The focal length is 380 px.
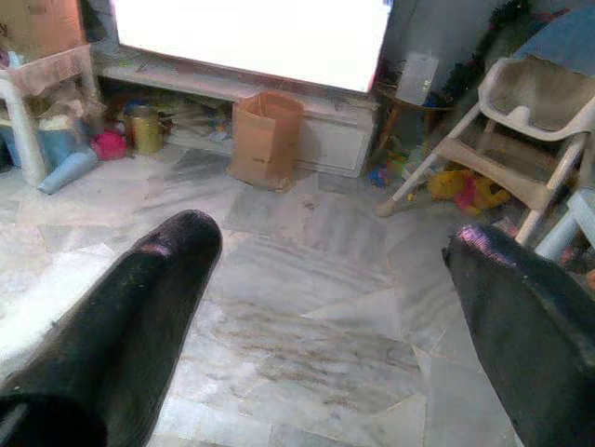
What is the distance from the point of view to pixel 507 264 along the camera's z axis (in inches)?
3.04

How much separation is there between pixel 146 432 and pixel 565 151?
144.8cm

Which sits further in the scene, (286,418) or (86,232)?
(86,232)

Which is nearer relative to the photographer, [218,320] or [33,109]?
[218,320]

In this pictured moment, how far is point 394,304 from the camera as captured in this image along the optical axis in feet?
3.80

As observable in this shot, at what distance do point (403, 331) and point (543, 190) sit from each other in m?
0.64

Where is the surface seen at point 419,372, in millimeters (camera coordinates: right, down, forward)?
(319, 392, 979)

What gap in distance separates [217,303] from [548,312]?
3.413ft

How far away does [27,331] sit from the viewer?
2.932 ft

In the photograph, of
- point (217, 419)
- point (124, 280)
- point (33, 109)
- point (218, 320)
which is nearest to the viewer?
point (124, 280)

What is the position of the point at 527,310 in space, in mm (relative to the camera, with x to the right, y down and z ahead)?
(43, 16, 70)

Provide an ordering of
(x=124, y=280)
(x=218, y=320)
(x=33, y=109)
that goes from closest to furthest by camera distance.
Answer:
(x=124, y=280), (x=218, y=320), (x=33, y=109)

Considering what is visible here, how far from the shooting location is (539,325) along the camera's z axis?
2.63 inches

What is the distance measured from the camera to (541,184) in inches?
47.40

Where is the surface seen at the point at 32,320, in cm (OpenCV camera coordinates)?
(-64.4, 24.1, 92.0)

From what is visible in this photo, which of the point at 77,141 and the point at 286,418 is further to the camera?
the point at 77,141

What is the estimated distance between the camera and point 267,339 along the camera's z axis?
3.220 feet

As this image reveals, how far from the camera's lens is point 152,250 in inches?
3.00

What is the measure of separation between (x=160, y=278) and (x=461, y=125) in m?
1.51

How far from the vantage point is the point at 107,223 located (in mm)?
1244

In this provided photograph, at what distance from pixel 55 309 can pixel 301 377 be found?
2.104ft

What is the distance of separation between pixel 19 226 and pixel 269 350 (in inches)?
34.59

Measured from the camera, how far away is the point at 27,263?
1.06 metres
